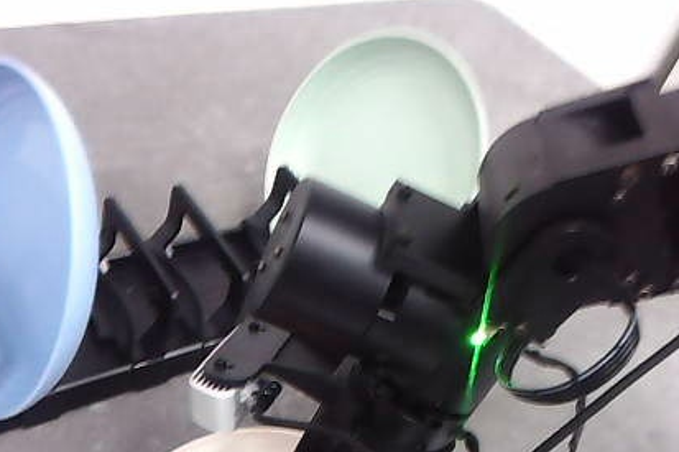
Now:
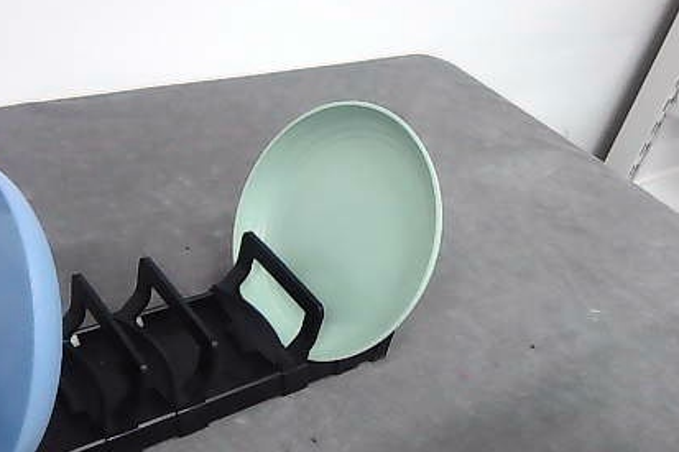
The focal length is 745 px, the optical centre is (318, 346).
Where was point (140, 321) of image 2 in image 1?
[169, 251]
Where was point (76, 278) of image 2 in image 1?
[108, 202]
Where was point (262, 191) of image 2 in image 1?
[299, 124]
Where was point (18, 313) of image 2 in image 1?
[53, 231]
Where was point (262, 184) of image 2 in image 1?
[299, 118]
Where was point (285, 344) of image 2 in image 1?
hidden
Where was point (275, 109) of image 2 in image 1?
[312, 43]
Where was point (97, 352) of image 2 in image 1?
[126, 280]
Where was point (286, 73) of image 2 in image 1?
[325, 6]
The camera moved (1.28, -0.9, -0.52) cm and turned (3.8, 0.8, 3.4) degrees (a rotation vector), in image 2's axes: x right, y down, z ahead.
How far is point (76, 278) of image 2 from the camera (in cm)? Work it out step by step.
Match in image 1: (108, 202)
Lens distortion: small
Without the rotation = (108, 202) rotated by (-3.8, -0.8, -3.4) degrees = (92, 265)
Parallax in x = 92 − 76 = 16 px
Pixels from centre = 92 − 318 = -226 px
Depth = (focal length × move right − pixels from centre × move ahead) ÷ parallax = (745 × 1.28 − (-226) × (-0.52)) ÷ 16 = (953.6 − 117.52) ÷ 16 = 836.08 ÷ 16 = 52.3 cm
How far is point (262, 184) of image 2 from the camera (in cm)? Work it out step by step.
Match in image 1: (299, 118)
Lens distortion: small
Without the rotation = (299, 118) rotated by (-3.8, -0.8, -3.4) degrees = (277, 173)
Parallax in x = 277 − 262 = 15 px
Pixels from centre = 277 − 318 = -41 px
Depth = (focal length × move right − pixels from centre × move ahead) ÷ parallax = (745 × 1.28 − (-41) × (-0.52)) ÷ 15 = (953.6 − 21.32) ÷ 15 = 932.28 ÷ 15 = 62.2 cm
